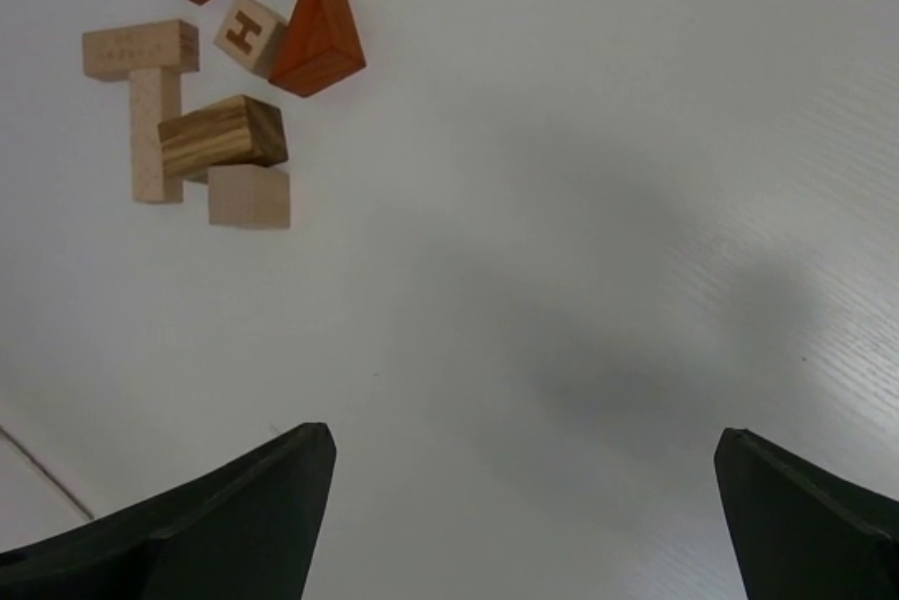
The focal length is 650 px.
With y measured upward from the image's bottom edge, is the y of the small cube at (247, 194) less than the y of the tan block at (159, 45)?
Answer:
yes
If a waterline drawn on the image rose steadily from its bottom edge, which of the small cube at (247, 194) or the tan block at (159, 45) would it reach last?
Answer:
the tan block
